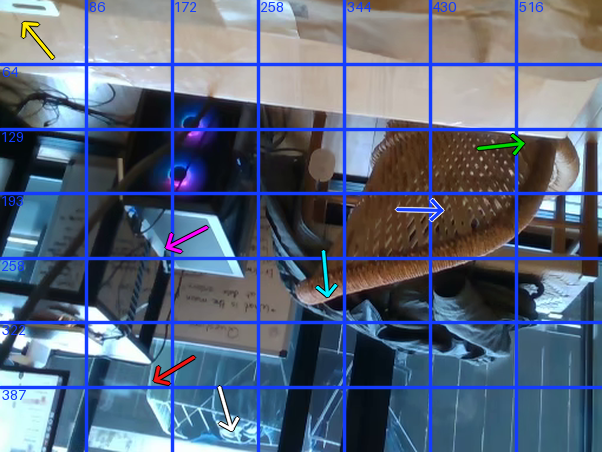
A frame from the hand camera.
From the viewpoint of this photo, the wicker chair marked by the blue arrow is 1.26 m away.
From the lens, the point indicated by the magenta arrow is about 1.97 m away.
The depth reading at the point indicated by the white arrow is 2.97 m.
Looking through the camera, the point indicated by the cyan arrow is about 1.33 m away.
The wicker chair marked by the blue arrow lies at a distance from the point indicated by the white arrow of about 1.99 m.
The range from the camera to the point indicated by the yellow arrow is 0.66 m.
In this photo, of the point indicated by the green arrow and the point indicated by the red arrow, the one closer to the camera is the point indicated by the green arrow.
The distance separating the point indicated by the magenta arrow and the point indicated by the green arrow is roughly 1.02 m.
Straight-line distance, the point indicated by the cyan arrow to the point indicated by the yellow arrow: 0.79 m.
